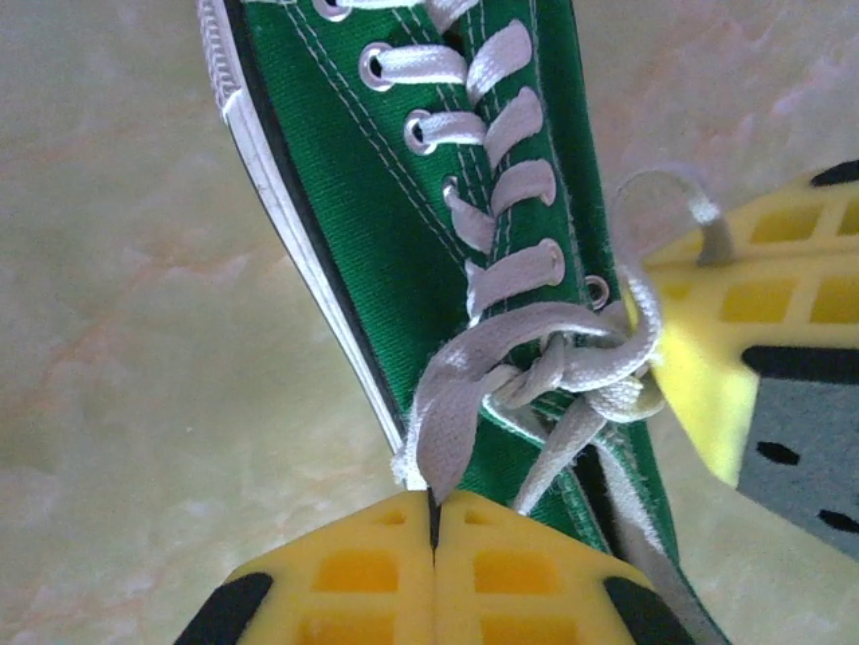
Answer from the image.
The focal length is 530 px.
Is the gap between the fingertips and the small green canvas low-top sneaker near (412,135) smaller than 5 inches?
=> yes
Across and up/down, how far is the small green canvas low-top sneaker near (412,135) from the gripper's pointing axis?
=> left by 0.2 inches / up by 2.0 inches
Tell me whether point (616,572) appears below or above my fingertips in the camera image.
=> below
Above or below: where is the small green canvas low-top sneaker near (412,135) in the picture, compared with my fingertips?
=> above
